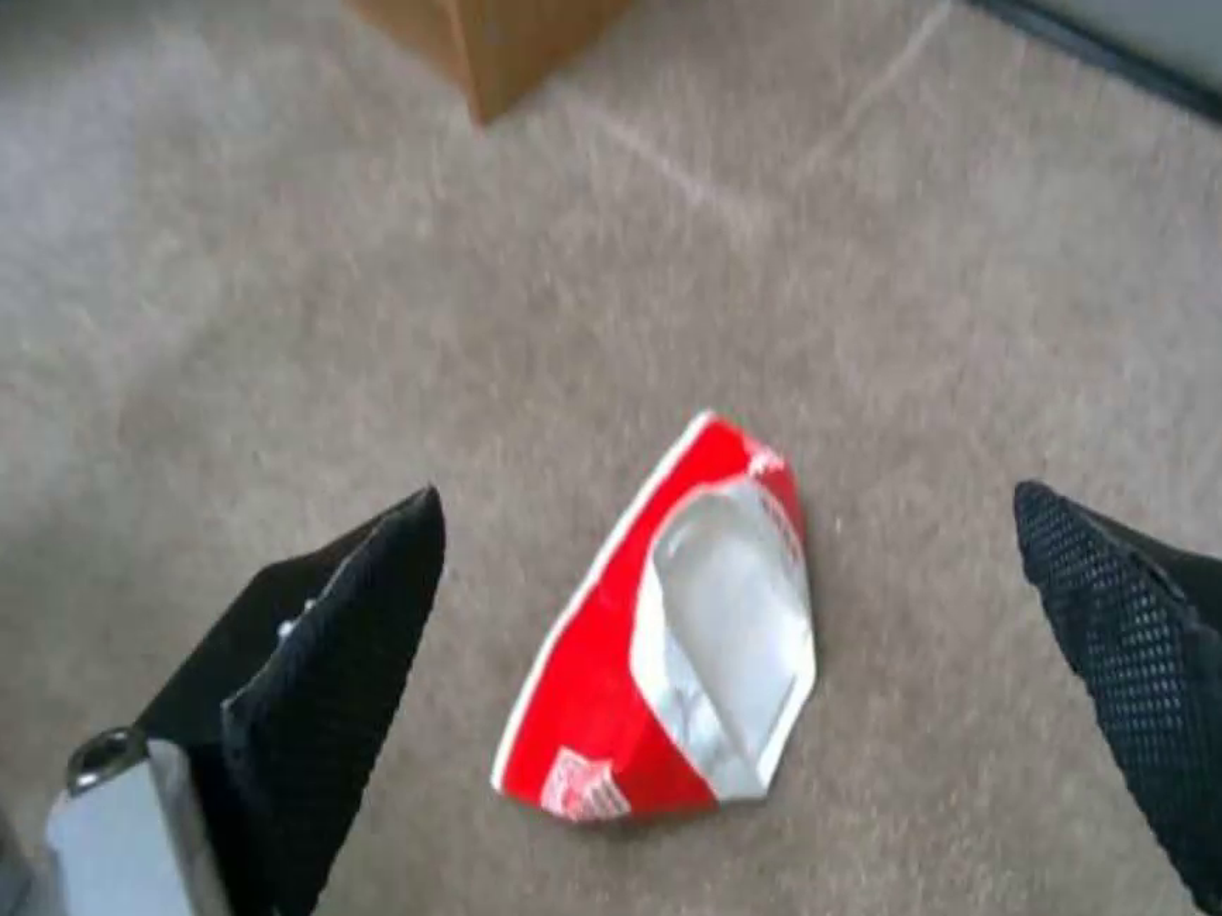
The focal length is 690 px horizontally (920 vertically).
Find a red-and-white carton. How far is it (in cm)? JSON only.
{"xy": [674, 671], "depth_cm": 24.6}
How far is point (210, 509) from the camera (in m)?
0.332
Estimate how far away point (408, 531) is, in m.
0.108
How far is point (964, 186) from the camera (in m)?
0.420
